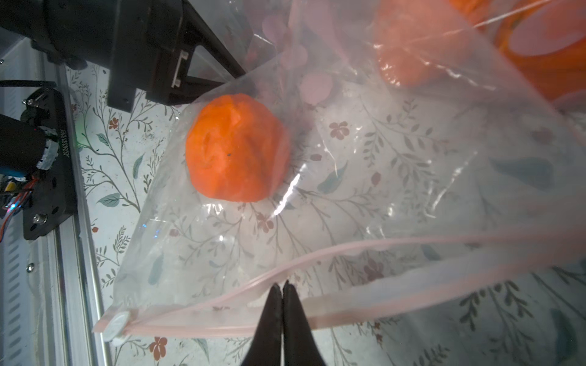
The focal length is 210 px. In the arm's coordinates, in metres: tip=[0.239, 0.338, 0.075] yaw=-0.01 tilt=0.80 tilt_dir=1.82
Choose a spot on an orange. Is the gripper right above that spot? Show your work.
Orange: at (236, 144)
Where the gripper would land: (306, 278)
Offset right in the image ≈ -0.033 m
Offset up in the image ≈ 0.078 m
Image right, in the arm's axes = (cos(yaw), sin(yaw)) = (cos(-0.01), sin(-0.01)) = (1.000, -0.010)
Image up, in the arm's axes = (-sin(yaw), cos(yaw)) = (0.010, 1.000)
Move = offset right * image right + offset up * image up = -0.033 * (1.000, -0.010) + 0.078 * (0.010, 1.000) = (-0.032, 0.078) m
Goal = tip + move = (0.239, 0.338) + (-0.032, 0.078) = (0.207, 0.416) m
Distance to move = sqrt((-0.032)^2 + 0.078^2) = 0.084 m
Lined up (within 0.02 m)? 0.084 >= 0.02, so no
